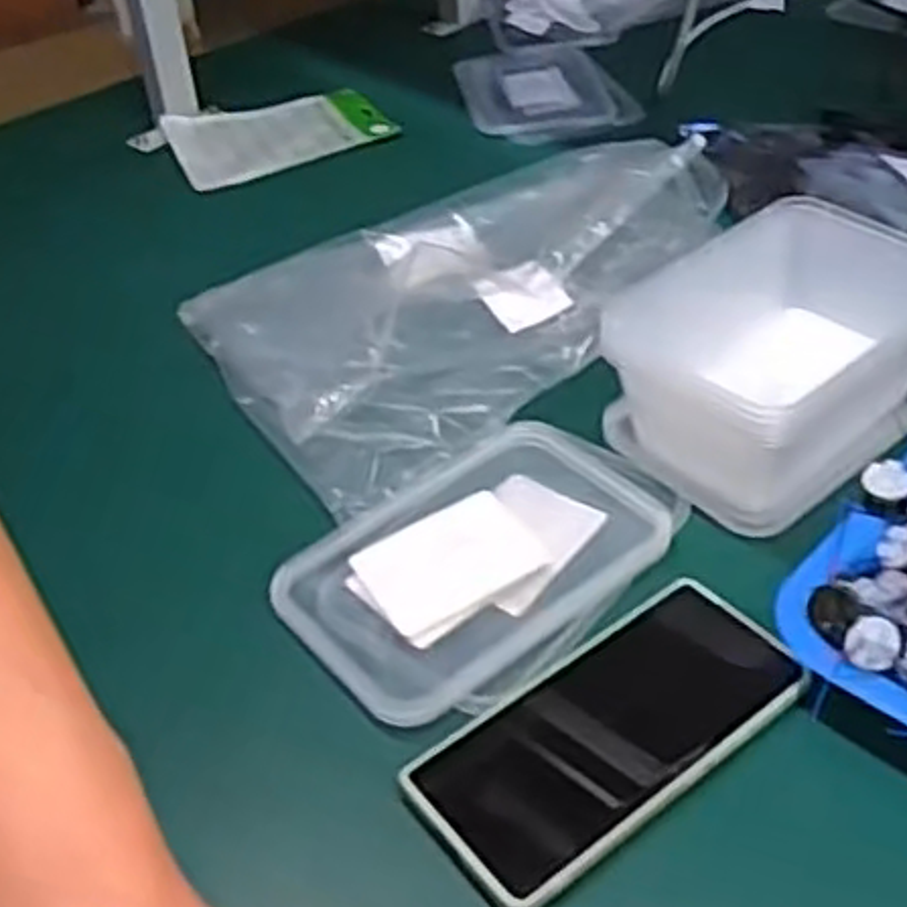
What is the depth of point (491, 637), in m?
0.545
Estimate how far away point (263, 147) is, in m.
0.935
